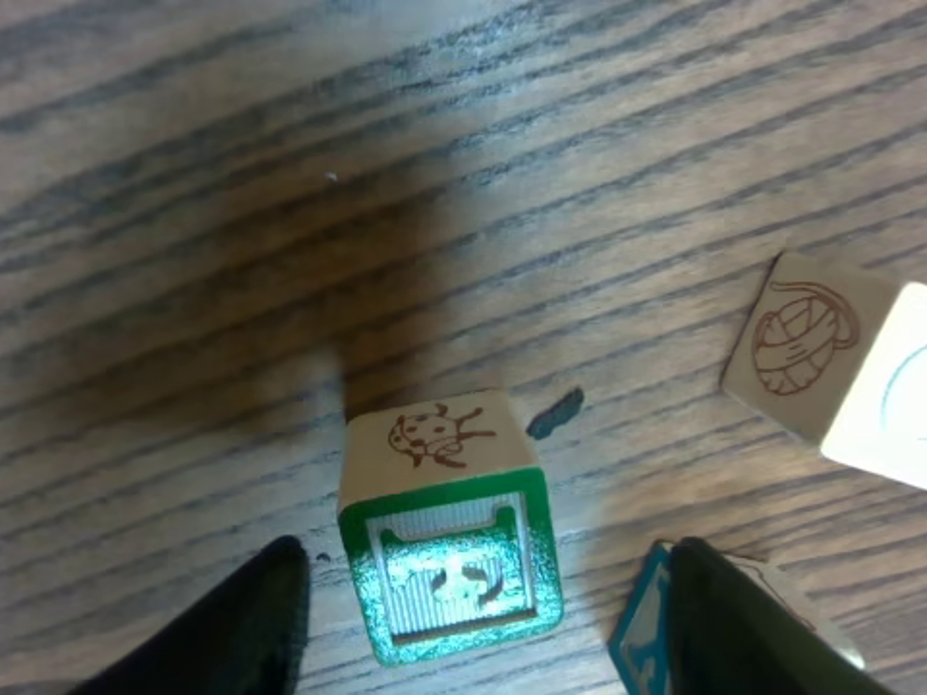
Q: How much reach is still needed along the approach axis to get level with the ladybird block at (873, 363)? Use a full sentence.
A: Projected onto the approach axis, the distance from the fingertips to the ladybird block at (873, 363) comes to 1.1 cm.
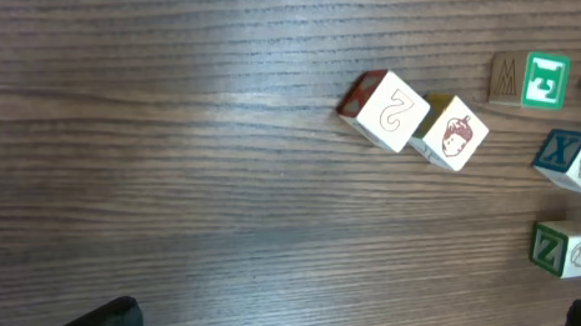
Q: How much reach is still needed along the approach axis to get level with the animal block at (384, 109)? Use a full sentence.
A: Projected onto the approach axis, the distance from the fingertips to the animal block at (384, 109) comes to 12.3 cm.
